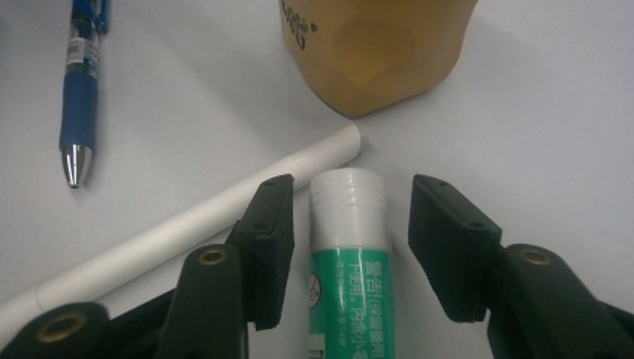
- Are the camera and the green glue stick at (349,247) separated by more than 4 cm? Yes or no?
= yes
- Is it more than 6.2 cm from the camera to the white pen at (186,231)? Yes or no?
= yes
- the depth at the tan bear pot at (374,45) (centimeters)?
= 10.5
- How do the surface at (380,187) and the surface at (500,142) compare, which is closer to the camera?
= surface at (380,187)
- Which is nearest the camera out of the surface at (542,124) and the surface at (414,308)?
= surface at (414,308)
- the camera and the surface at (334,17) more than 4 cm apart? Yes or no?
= yes
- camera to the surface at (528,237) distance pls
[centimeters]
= 11.7
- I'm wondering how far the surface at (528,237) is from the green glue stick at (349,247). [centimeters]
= 7.2
